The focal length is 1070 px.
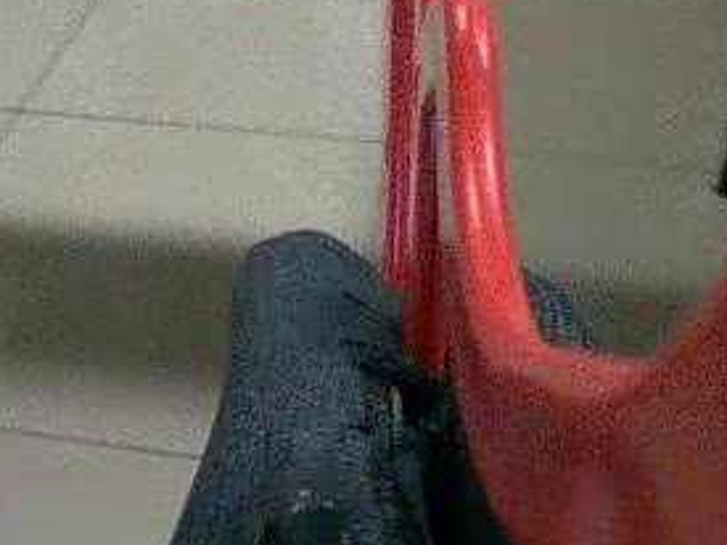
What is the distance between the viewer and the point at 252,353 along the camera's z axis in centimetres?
7.6

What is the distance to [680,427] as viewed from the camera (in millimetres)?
62

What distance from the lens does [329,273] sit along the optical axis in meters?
0.08

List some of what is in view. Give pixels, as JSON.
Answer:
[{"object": "hanger", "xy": [416, 9]}]

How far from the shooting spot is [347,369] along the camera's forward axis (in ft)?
0.23

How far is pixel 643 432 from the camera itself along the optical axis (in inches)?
2.55

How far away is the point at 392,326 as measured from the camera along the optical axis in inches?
3.09
